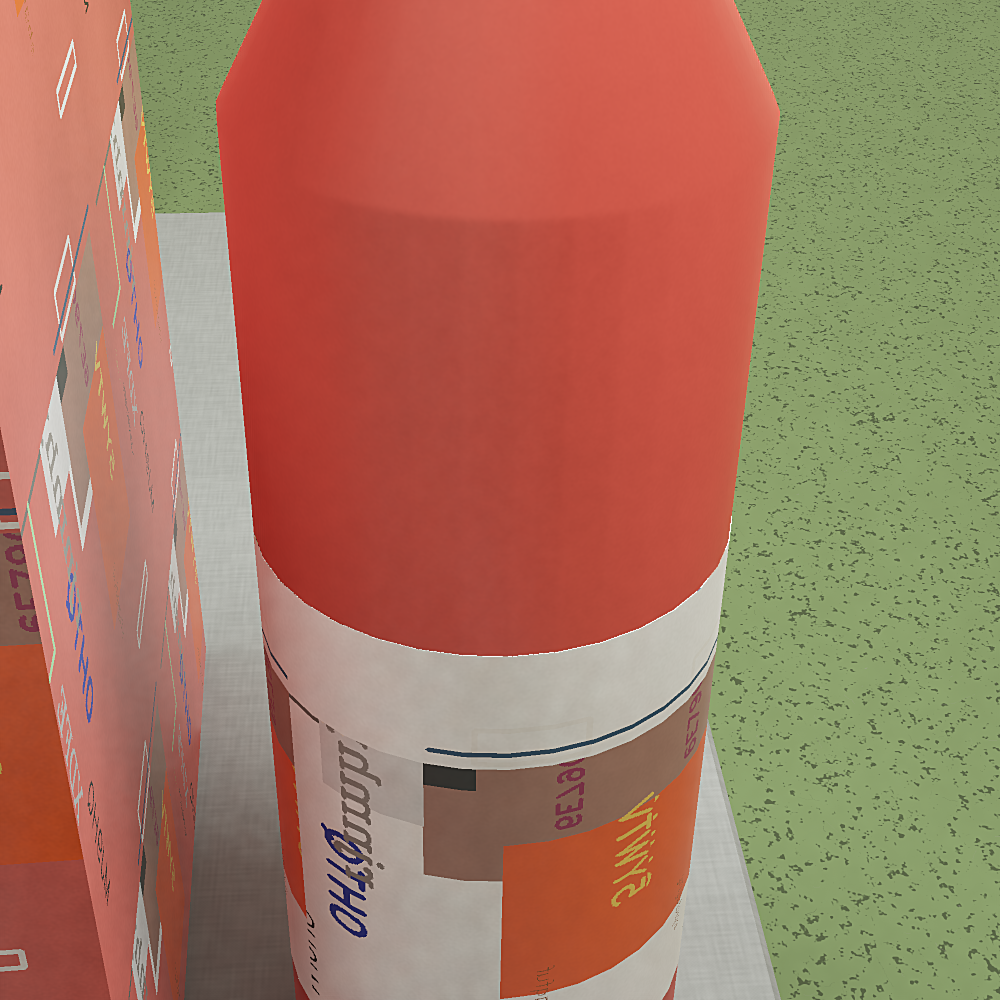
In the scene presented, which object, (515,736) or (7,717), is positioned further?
(515,736)

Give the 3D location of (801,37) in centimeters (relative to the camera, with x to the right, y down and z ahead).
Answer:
(57.0, -87.4, 305.2)

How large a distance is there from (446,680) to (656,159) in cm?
9.3

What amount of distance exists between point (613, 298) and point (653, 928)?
150mm

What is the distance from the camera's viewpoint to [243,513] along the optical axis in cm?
55.9

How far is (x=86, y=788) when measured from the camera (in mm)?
266

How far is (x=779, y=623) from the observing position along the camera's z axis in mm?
1627

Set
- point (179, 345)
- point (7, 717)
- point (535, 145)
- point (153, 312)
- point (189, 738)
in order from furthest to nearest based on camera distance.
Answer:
point (179, 345) → point (189, 738) → point (153, 312) → point (7, 717) → point (535, 145)

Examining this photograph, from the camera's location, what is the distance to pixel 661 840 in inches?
12.18

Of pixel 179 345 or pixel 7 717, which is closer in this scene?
pixel 7 717

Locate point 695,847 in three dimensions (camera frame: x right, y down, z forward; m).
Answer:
(0.053, 0.094, 0.436)

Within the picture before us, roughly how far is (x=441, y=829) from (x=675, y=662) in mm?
51

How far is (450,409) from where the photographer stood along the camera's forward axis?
9.30 inches

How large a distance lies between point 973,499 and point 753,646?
1.251 feet

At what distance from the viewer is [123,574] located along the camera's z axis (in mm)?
323

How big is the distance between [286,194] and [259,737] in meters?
0.268

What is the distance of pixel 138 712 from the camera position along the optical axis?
0.335 m

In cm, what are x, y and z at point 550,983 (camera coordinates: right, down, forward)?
(1.0, 9.4, 31.3)

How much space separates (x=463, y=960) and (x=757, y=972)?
124 millimetres

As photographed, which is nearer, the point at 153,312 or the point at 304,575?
the point at 304,575

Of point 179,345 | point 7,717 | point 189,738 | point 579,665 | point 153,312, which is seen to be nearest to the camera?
point 7,717

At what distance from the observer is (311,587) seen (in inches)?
10.62

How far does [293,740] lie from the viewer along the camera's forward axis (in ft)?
0.981
